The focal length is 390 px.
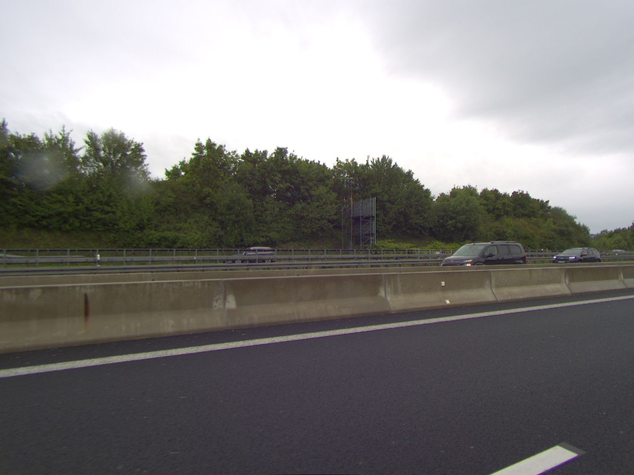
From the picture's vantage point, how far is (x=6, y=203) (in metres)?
36.0

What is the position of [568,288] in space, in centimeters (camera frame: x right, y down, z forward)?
(760, 148, 1171)

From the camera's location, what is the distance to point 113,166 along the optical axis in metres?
42.4

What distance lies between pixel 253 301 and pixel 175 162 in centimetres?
5007

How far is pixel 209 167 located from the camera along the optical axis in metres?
49.0

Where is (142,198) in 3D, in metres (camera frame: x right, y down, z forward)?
(-17.75, -3.84, 39.81)

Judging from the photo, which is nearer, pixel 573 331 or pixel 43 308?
pixel 43 308

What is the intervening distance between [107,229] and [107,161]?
7.16 meters

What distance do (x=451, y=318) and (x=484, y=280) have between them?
9.86ft

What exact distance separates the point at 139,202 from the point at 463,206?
4582cm

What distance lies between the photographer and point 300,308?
720 cm

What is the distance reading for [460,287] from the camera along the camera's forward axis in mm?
9545

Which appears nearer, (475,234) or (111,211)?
(111,211)

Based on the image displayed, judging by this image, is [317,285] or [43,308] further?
[317,285]

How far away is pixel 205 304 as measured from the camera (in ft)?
21.3

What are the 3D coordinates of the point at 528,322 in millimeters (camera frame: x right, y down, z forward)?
(3815, 1461, 6981)

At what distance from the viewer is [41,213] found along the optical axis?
38.0 metres

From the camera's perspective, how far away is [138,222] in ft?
132

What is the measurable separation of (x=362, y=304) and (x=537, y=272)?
647cm

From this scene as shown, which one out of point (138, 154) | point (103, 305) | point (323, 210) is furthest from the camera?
point (323, 210)

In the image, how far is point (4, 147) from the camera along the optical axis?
36957 millimetres

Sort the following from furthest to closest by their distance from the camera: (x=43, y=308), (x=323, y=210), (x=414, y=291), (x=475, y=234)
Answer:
1. (x=475, y=234)
2. (x=323, y=210)
3. (x=414, y=291)
4. (x=43, y=308)

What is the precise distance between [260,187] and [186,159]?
12412 mm
